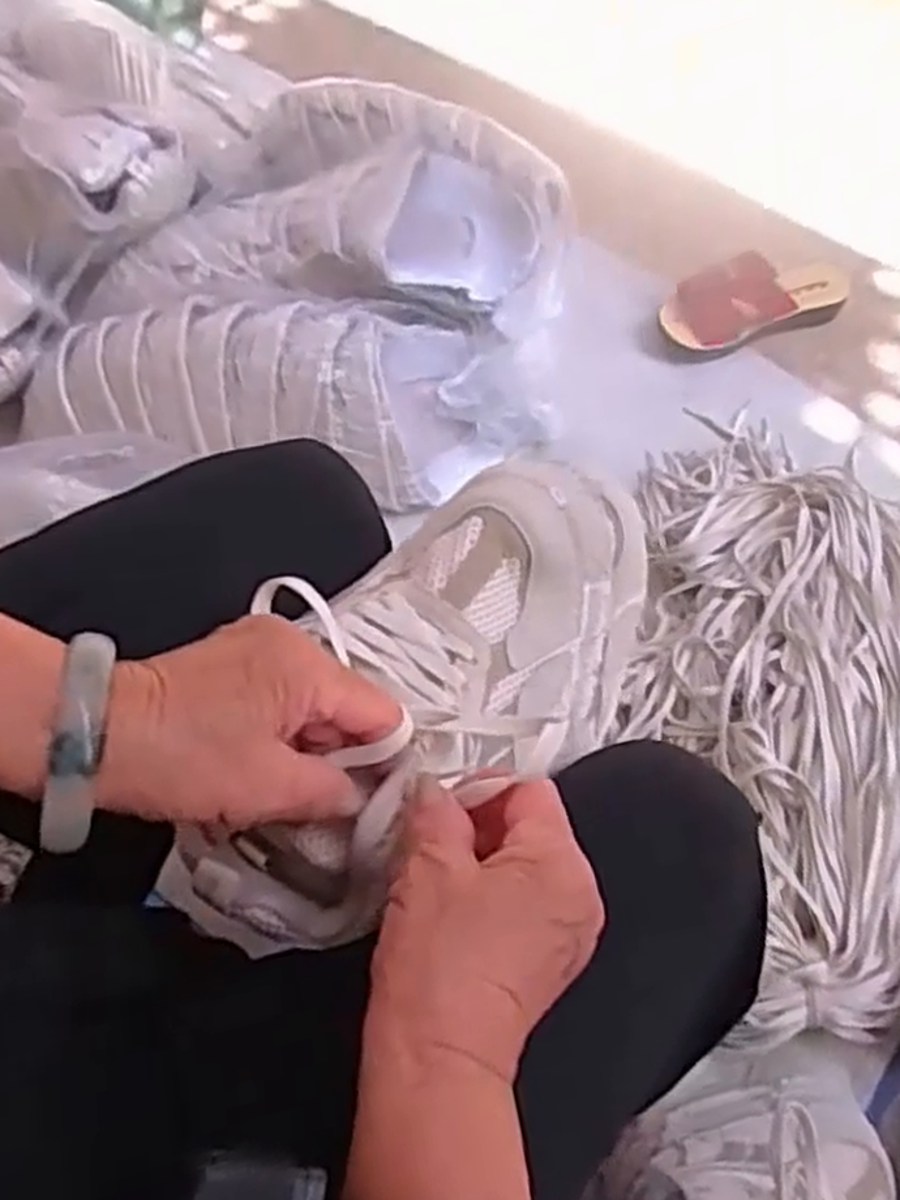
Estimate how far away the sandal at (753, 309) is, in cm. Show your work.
Endpoints: (660, 331), (841, 270)
Actual span ≈ 20.4 cm
Span in the image = √((841 − 660)² + (331 − 270)²) = 191 px
Focal length ≈ 990 px
Distance from the camera = focal length × actual span / span in the image = 990 × 20.4 / 191 = 105.7 cm
